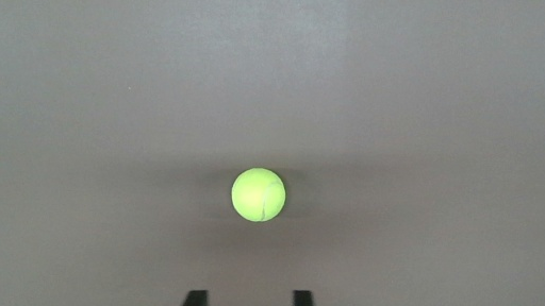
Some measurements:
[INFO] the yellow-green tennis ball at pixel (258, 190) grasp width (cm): 6.0
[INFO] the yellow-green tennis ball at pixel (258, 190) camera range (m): 0.460
